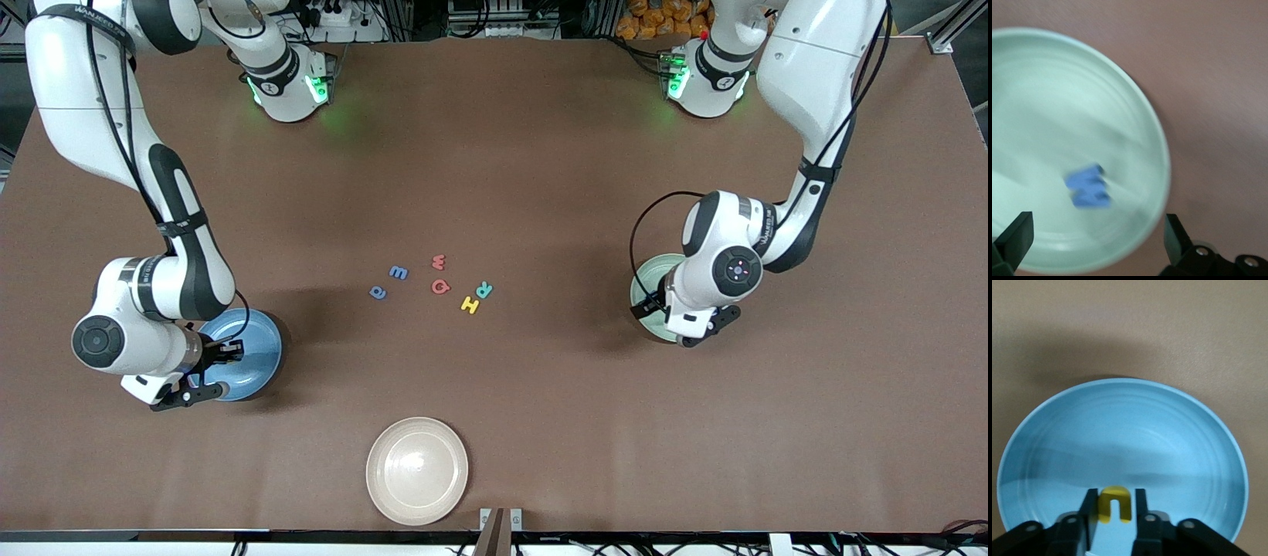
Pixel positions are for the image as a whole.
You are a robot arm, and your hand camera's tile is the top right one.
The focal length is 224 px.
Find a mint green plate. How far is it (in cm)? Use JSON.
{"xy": [996, 104], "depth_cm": 17.9}
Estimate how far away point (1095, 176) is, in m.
0.186
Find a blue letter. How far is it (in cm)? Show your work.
Pixel: (1088, 187)
Edges: (1071, 193), (1106, 184)
Size in the image = sqrt((1106 - 1071)**2 + (193 - 184)**2) = 36 px
Physical size ~ 3.3 cm
Depth = focal length * physical size / size in the image = 224 * 3.3 / 36 = 20.5 cm
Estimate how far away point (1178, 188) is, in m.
0.193
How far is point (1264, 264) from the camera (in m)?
0.094
